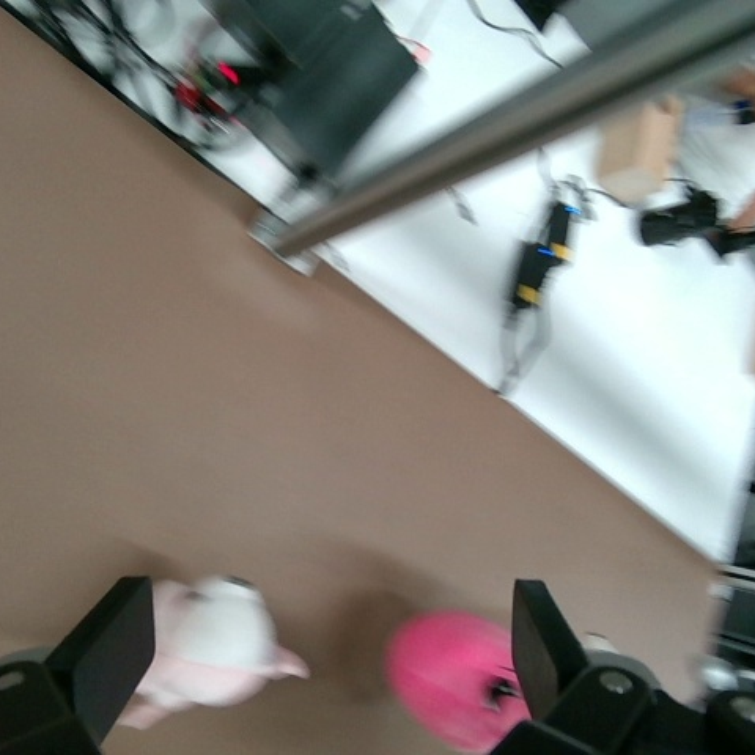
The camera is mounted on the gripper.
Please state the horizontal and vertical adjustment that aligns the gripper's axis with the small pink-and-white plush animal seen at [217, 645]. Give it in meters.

Move 0.123 meters to the left and 0.195 meters down.

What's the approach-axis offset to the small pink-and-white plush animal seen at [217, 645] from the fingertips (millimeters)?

345 millimeters along the approach axis.

